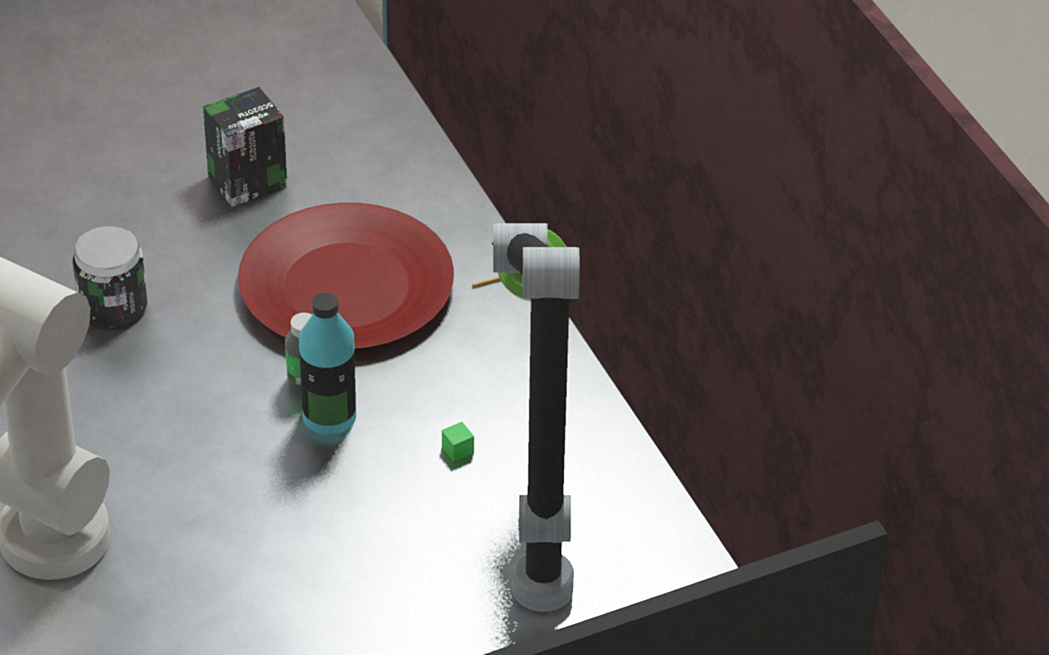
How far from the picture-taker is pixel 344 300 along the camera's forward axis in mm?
3825

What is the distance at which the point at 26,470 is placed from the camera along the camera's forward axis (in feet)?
11.185

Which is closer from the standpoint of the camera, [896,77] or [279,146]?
[896,77]

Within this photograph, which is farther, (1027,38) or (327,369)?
(1027,38)

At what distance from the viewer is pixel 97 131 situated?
4.057 metres

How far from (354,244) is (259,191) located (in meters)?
0.155

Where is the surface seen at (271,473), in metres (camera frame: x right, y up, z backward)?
(-0.293, -0.170, -3.618)

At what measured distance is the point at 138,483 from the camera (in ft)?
11.823

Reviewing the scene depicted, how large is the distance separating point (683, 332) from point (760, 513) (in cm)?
26.6

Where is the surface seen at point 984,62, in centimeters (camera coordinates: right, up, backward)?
(78.6, 45.3, -532.9)

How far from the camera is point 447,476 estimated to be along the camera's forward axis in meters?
3.619

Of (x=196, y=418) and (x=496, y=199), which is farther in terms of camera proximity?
(x=496, y=199)

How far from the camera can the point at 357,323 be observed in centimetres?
379.6

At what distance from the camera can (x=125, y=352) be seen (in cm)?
376.0

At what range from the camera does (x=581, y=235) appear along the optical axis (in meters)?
4.430

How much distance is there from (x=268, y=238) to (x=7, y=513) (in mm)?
553

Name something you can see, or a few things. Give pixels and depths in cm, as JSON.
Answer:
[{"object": "jar", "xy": [111, 276], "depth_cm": 373.0}, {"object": "block", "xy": [457, 441], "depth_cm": 362.0}]

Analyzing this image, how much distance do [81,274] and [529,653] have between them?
0.976 metres
